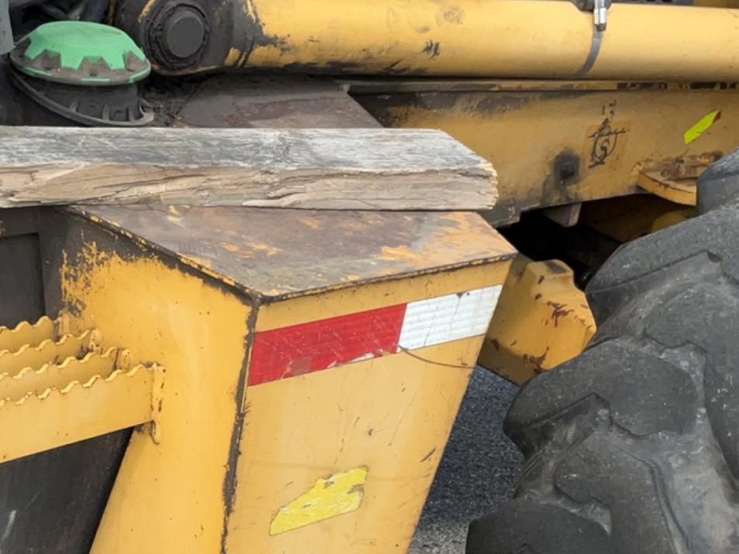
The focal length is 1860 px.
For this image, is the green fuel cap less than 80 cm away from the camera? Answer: no
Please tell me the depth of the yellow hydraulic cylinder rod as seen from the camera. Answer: about 238 cm
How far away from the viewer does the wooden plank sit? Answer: about 196 cm
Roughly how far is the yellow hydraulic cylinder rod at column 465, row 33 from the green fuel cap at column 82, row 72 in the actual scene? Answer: about 59 cm
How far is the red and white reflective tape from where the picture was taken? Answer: about 192 cm
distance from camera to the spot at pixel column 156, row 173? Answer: about 195 cm
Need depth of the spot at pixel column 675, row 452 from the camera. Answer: about 203 cm
